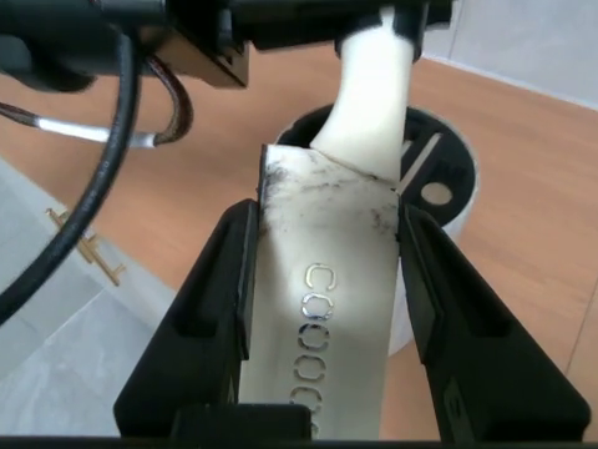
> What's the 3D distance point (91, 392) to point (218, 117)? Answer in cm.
Roughly 97.5 cm.
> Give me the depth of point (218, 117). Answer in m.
Somewhere near 0.729 m.
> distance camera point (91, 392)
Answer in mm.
It's roughly 1214 mm from the lens.
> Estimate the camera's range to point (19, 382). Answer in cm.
It's 119.5 cm away.
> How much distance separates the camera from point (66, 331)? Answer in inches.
Looks like 49.6 in.
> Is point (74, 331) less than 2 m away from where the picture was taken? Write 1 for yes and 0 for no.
1
